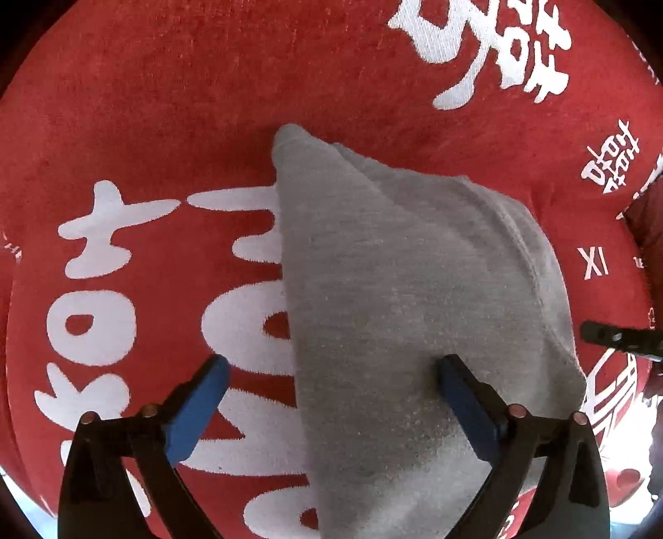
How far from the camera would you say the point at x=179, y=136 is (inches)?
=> 6.1 in
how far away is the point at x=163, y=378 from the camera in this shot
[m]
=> 0.131 m
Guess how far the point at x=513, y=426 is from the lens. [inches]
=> 2.3 in
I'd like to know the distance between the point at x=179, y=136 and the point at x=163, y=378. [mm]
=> 183 mm
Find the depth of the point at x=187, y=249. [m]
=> 0.163 m
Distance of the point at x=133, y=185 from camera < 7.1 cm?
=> nope
